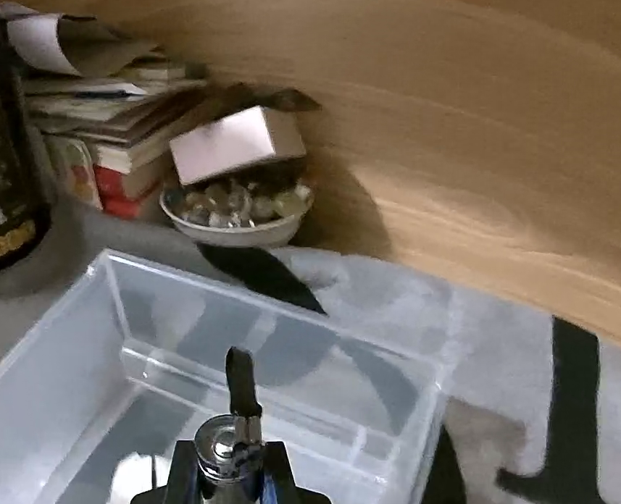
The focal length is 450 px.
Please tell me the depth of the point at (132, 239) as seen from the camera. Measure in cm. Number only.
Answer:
28.8
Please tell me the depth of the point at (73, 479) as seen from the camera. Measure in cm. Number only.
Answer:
17.3
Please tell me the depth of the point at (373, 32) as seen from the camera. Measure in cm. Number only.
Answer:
28.5
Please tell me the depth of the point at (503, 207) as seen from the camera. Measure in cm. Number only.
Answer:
31.5
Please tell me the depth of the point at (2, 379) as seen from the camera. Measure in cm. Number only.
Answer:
13.8
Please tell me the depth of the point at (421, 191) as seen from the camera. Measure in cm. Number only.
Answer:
33.4
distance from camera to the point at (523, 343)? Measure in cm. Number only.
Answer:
27.6
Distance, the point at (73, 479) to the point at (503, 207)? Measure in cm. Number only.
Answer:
32.9
